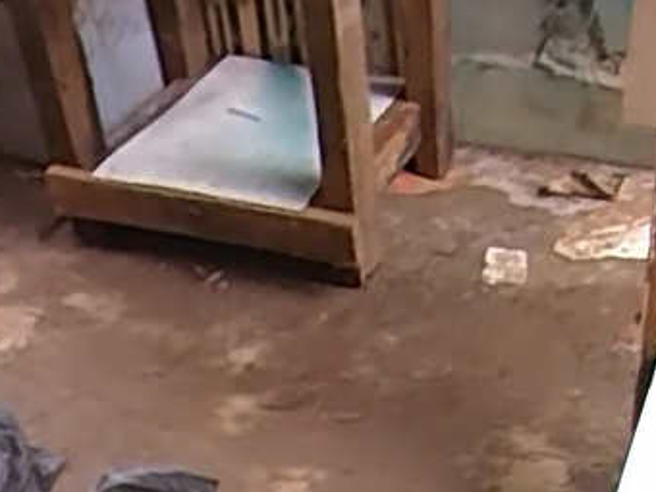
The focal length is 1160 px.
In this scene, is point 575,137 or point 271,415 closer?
point 271,415

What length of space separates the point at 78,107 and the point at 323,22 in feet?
1.122

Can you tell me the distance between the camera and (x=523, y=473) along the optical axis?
1.134 meters

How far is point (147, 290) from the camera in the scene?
1.462 m

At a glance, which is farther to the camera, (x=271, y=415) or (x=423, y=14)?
(x=423, y=14)

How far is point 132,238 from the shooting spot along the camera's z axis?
1496 mm

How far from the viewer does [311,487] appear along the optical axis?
1.157 meters

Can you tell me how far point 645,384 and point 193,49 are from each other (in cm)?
96.3

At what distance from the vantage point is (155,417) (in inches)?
50.60

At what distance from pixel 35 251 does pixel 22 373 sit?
22.5 cm

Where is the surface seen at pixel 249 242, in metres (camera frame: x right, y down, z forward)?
(-0.092, -0.004, 1.436)

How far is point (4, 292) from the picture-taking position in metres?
1.488

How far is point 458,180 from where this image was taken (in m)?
1.592

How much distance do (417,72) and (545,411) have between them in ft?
1.944

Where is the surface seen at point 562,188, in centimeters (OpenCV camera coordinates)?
(31.4, -7.8, 154.0)

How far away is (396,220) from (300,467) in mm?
448

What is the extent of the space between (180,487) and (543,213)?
785 mm

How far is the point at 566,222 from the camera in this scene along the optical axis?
1.488 metres

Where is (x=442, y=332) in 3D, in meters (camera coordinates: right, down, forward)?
(0.131, 0.100, 1.327)

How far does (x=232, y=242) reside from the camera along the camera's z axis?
1451 millimetres
